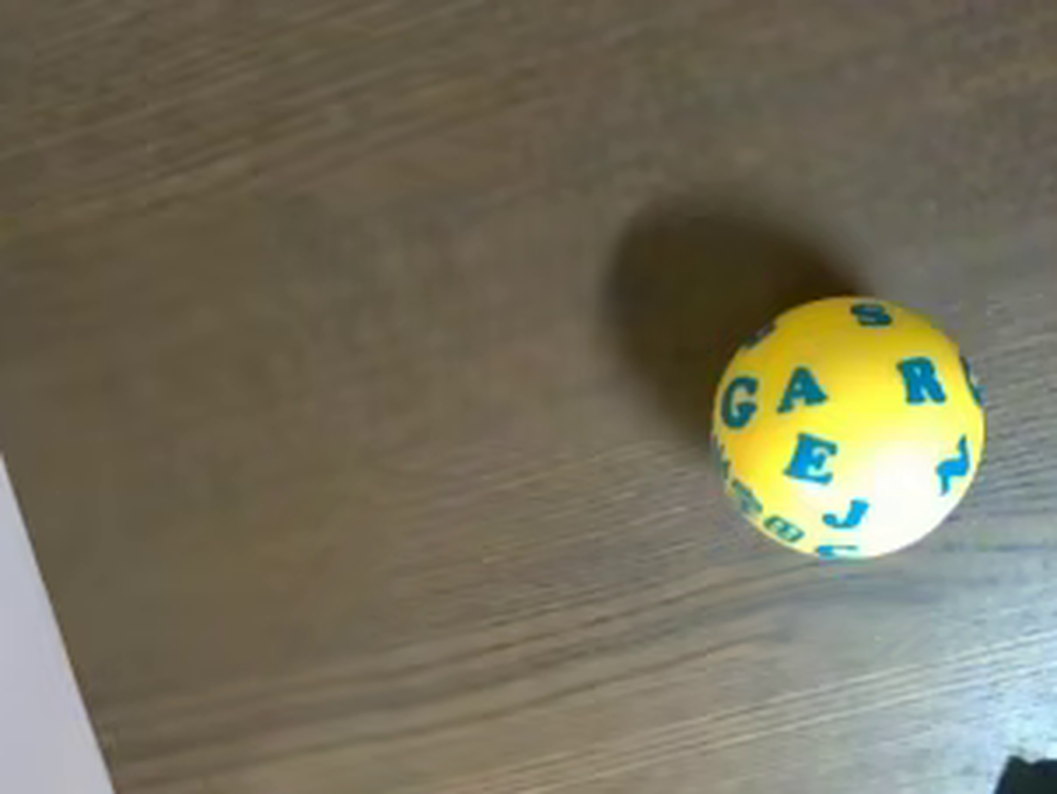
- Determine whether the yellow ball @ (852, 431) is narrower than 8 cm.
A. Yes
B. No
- A.
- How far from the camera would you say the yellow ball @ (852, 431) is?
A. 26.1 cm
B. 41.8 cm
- A.
